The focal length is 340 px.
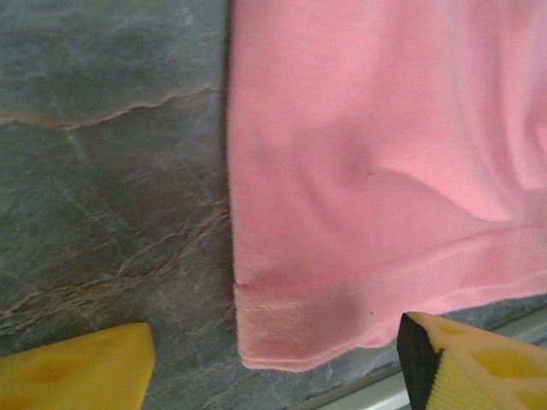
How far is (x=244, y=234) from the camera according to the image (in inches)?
3.59

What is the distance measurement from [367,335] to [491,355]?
0.046m

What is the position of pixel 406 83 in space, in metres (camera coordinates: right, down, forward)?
(0.039, -0.035, 0.094)

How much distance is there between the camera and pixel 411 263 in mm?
119

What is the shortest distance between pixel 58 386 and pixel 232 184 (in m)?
0.055

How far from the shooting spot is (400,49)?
0.090 meters

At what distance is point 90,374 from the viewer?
6.5 centimetres

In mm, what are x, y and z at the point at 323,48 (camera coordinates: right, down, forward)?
(13, -39, 82)

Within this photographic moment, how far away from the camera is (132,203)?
0.079m

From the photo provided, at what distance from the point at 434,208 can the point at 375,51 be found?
0.060 metres

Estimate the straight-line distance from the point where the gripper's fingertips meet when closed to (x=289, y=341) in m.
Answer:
0.010

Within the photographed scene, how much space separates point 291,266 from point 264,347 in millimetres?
25

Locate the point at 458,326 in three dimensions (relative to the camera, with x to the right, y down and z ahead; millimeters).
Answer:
(45, 29, 80)

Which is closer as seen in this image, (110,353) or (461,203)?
(110,353)

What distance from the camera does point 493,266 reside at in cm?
13.7

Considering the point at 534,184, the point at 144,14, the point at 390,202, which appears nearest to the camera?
the point at 144,14

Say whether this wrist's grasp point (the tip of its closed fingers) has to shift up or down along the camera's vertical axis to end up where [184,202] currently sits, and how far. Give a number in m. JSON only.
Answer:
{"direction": "up", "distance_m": 0.036}

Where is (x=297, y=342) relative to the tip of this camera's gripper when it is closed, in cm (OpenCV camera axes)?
(0.7, 0.7, 0.7)

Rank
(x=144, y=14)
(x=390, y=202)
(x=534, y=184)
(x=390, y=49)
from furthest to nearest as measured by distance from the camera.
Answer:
1. (x=534, y=184)
2. (x=390, y=202)
3. (x=390, y=49)
4. (x=144, y=14)

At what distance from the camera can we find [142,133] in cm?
7.6

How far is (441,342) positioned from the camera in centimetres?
7.2

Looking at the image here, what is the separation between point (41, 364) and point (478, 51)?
0.471 ft

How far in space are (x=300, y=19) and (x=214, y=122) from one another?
3.1 cm

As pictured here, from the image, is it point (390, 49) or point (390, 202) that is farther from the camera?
point (390, 202)

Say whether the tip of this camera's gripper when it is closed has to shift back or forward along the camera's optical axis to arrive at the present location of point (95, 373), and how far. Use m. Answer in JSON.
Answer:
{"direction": "back", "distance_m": 0.027}

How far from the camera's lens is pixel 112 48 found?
0.223 feet

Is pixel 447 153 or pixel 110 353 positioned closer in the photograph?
pixel 110 353
